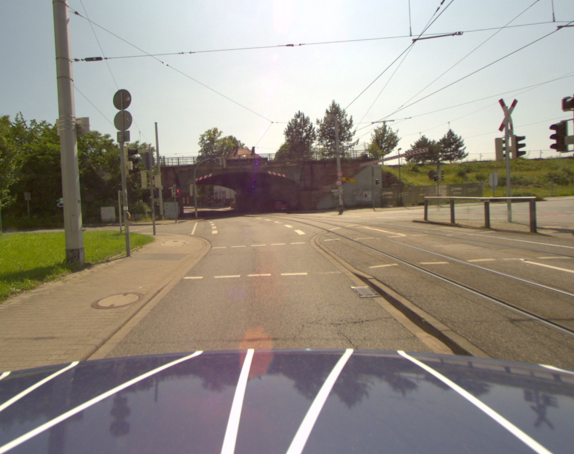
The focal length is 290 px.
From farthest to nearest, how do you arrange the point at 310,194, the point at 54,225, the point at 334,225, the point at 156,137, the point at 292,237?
the point at 310,194, the point at 156,137, the point at 54,225, the point at 334,225, the point at 292,237

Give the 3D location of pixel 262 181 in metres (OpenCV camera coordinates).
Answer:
(-3.66, -6.34, 40.04)

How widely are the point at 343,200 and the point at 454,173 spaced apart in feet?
84.2

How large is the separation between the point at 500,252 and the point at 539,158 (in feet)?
206

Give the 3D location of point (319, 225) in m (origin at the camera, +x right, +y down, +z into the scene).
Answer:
(1.64, -0.11, 16.23)

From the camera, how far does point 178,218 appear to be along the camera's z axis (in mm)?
30011

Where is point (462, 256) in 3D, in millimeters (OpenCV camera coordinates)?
(4128, 661, 7682)

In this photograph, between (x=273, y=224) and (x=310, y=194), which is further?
(x=310, y=194)

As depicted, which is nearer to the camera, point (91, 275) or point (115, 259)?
point (91, 275)

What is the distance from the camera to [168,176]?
3124cm

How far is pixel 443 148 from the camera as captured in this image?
71.5m

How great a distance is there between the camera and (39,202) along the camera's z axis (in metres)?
22.5

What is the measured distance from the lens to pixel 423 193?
32260mm

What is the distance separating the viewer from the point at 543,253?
7742 mm

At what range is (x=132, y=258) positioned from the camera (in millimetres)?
8225

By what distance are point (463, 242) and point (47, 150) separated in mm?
29270

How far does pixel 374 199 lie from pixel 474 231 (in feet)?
59.3

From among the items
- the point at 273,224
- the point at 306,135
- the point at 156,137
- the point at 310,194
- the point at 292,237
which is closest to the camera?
the point at 292,237

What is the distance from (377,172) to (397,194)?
4748mm

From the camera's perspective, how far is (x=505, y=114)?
11.2 metres

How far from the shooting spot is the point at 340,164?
114 ft

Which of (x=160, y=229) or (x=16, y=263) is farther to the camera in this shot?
(x=160, y=229)

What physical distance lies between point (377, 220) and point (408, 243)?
845 cm
